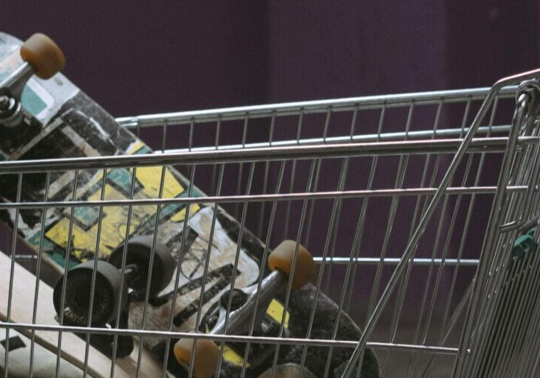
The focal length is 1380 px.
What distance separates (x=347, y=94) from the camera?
5.02 m

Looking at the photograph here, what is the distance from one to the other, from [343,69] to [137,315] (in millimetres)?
3321

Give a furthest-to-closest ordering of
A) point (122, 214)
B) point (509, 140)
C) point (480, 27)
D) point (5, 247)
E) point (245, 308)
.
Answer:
point (480, 27) → point (5, 247) → point (122, 214) → point (245, 308) → point (509, 140)

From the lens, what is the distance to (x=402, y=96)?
190 cm

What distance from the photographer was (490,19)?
4.93 metres

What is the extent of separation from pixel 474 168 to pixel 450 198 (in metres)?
0.58

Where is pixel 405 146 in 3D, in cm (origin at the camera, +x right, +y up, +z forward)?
(13, 4, 136)

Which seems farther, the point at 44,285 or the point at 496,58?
the point at 496,58

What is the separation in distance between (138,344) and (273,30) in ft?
12.3

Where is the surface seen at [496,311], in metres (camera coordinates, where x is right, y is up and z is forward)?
(0.23, -0.12, 1.43)

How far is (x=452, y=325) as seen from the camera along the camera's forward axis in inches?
62.2

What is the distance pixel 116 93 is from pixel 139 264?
13.5 ft

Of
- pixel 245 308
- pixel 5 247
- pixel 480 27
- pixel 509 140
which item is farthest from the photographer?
pixel 480 27

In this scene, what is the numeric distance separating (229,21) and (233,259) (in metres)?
3.89

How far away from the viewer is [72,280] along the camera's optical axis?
5.10 feet

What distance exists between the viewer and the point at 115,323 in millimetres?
1552

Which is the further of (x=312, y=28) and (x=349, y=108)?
(x=312, y=28)

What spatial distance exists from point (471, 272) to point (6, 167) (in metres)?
3.64

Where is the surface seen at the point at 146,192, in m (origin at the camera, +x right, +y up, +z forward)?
(-0.17, -0.01, 1.92)

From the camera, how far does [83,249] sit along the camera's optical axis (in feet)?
6.10

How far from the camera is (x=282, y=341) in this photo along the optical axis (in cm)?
145

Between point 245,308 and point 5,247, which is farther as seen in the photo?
point 5,247

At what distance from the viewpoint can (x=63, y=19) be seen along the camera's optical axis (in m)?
5.58
